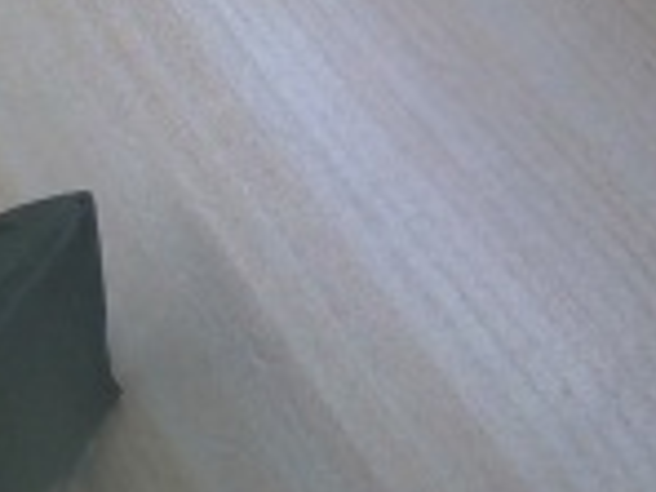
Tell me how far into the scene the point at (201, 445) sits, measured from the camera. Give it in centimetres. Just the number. 10.4
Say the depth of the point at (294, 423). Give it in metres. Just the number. 0.104
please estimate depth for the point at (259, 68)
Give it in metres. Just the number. 0.121
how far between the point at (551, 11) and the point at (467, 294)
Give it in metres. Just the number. 0.040
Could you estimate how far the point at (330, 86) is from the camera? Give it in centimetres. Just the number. 11.9
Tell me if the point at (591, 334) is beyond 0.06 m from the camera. Yes.
